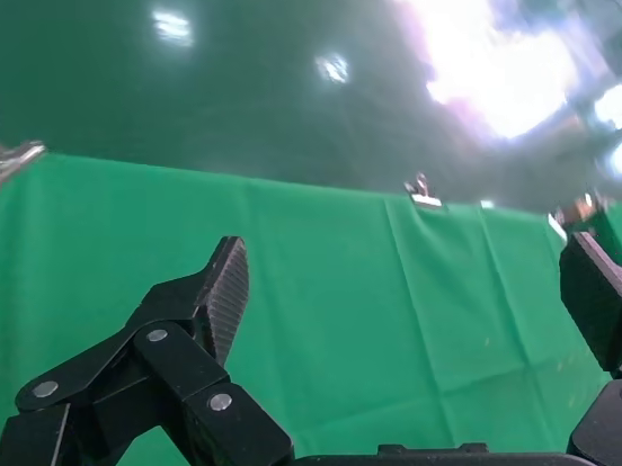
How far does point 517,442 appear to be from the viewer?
28.23 inches

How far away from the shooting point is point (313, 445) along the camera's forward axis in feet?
1.838

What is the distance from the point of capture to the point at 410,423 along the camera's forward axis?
0.629m

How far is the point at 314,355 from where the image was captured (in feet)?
1.953

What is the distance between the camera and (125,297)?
51.4 cm

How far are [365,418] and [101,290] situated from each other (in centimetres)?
33.2

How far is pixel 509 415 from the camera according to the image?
0.729 metres

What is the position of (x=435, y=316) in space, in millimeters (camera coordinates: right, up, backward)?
(188, -126, -721)

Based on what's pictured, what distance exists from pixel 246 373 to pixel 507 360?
0.454 meters

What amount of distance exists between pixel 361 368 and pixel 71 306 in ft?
1.092

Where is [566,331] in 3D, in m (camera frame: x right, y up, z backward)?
(0.489, -0.190, -0.887)

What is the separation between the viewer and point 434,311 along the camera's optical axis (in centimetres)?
72.3

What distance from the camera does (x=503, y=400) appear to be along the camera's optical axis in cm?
73.3

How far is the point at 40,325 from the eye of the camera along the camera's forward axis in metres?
0.470

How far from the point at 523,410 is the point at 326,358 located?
1.228 feet

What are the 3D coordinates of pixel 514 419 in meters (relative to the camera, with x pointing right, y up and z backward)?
(0.317, -0.291, -0.732)

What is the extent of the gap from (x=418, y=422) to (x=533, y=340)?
0.319 meters

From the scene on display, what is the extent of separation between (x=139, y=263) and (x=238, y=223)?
0.124m
